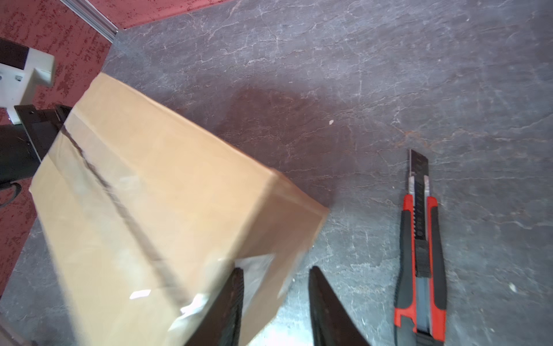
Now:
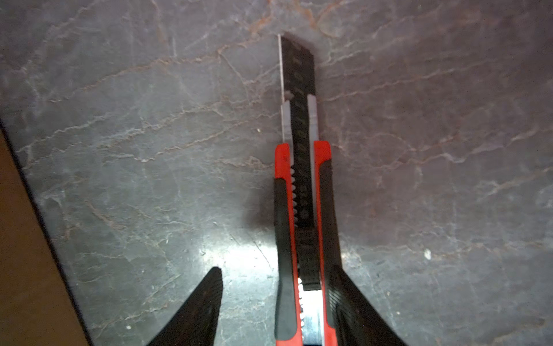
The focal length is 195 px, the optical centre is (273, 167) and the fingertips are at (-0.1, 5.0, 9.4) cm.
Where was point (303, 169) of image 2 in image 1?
[419, 209]
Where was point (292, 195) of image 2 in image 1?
[413, 221]
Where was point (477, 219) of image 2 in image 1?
[550, 271]
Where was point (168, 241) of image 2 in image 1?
[331, 233]
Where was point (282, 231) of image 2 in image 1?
[406, 239]
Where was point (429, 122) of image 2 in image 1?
[501, 201]
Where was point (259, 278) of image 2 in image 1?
[383, 271]
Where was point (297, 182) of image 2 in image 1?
[416, 215]
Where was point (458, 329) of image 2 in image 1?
out of view
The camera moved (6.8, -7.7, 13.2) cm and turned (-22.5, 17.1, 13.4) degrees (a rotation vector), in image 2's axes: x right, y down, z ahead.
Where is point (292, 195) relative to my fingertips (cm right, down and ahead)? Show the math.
In image 1: (413, 221)
Lens distortion: small
With the camera's turn undone = (413, 221) rotated by (22.5, -17.1, -13.4) degrees = (337, 118)
Parallax in y = 118 − 195 = -77 px
Pixels from centre = 118 − 167 = -49 px
Depth = (focal length × move down − pixels from centre × move ahead) / parallax = (195 × (-7.7) − (-49) × 13.2) / (-77) = (-1501.5 − (-646.8)) / (-77) = -854.7 / (-77) = 11.1 cm
Right of the camera = (x − centre x) × depth / focal length = (292 − 273) × 11.1 / 195 = 1.1 cm
Down from the camera = (y − centre y) × depth / focal length = (195 − 167) × 11.1 / 195 = 1.6 cm
Offset = (right, down, depth) − fingertips = (1.1, 1.6, 11.1) − (-0.1, 5.0, 9.4) = (1.2, -3.4, 1.7) cm
Would the fingertips close on that exact spot? no
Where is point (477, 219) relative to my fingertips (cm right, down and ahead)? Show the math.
In image 1: (550, 271)
Lens distortion: small, but non-square pixels can throw off triangulation
Depth by eye ≈ 11.1 cm
Right of the camera ≈ 11.7 cm
Down from the camera ≈ 2.8 cm
Offset = (right, down, depth) − fingertips = (11.7, 2.8, 11.1) − (-0.1, 5.0, 9.4) = (11.8, -2.2, 1.7) cm
Would the fingertips close on that exact spot? no
